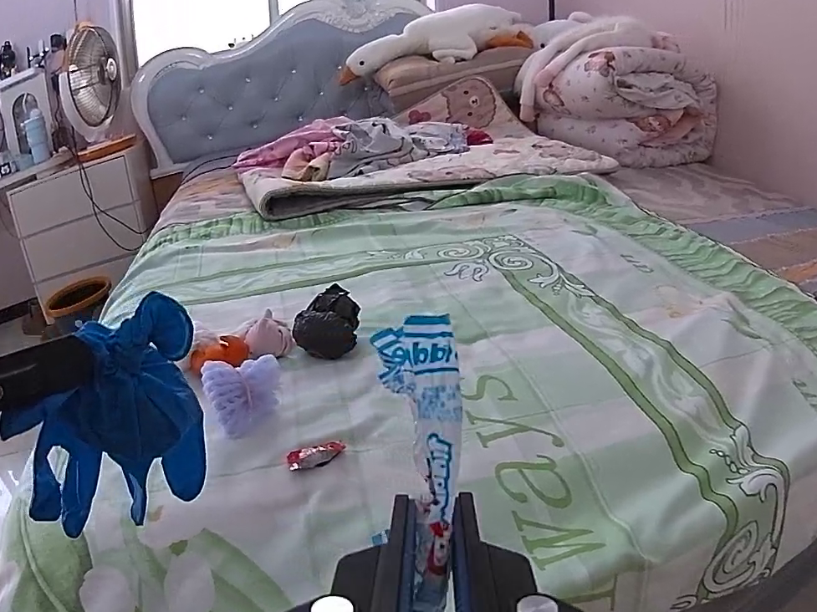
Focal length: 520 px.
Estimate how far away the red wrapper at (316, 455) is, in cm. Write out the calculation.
Physical size: about 4.7 cm
Edge pixels: (287, 462), (344, 450)
Apparent size = sqrt((344 - 287)^2 + (462 - 450)^2) = 58 px
Distance from the camera = focal length * physical size / apparent size = 520 * 4.7 / 58 = 42.1 cm
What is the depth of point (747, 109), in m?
1.351
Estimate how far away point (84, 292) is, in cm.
159.0
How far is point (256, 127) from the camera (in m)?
1.944
